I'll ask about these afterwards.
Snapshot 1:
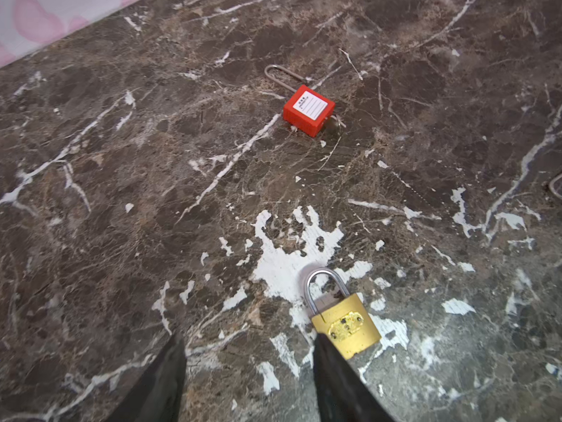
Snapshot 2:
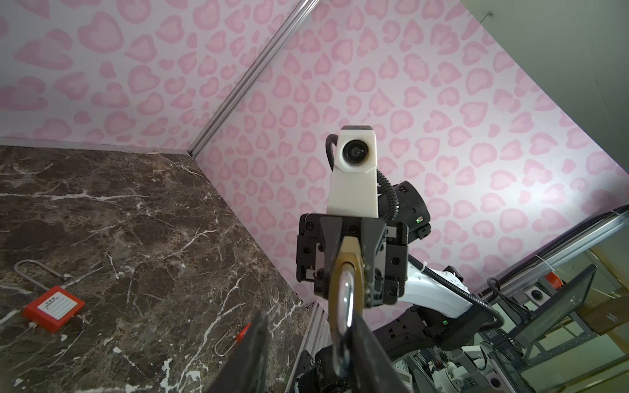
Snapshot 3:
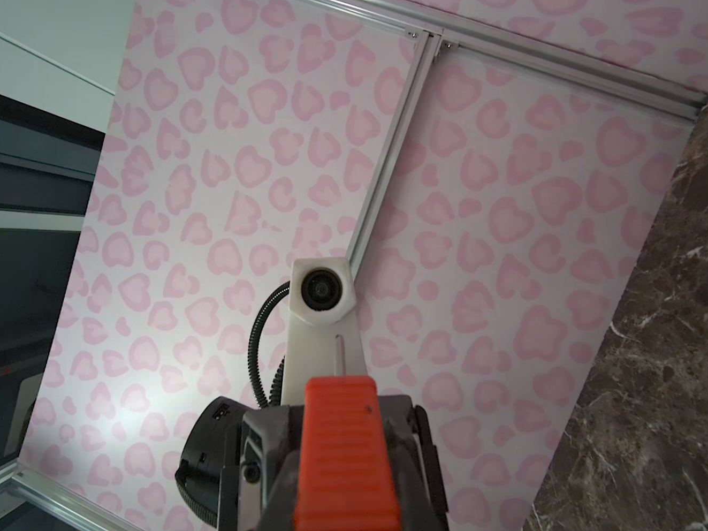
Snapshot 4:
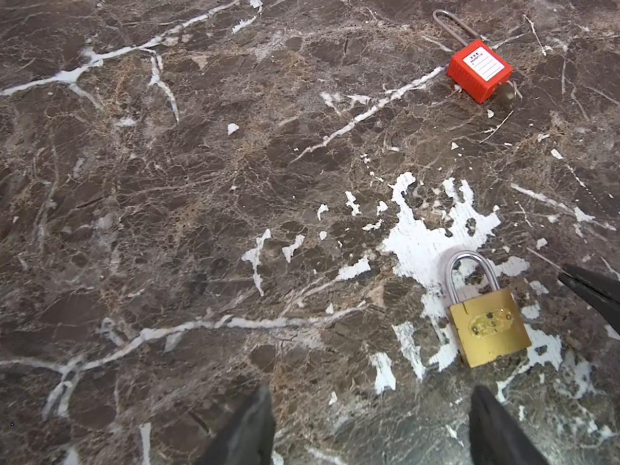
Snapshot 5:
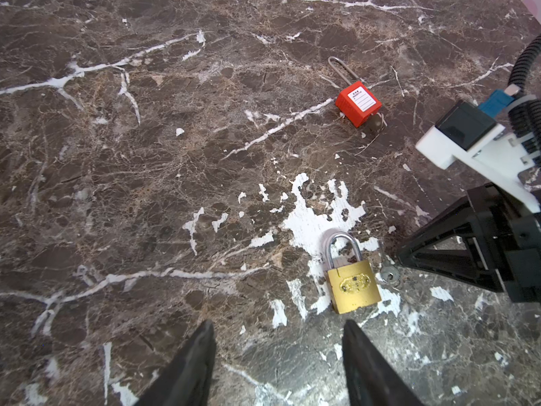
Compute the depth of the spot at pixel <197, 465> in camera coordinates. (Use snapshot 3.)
229mm.
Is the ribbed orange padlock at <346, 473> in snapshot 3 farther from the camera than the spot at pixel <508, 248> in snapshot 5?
Nope.
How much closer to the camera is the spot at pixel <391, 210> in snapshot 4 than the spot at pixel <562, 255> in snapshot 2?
339mm.
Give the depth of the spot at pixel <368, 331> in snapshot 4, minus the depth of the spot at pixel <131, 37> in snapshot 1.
-77mm.
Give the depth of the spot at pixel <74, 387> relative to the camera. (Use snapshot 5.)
184mm.
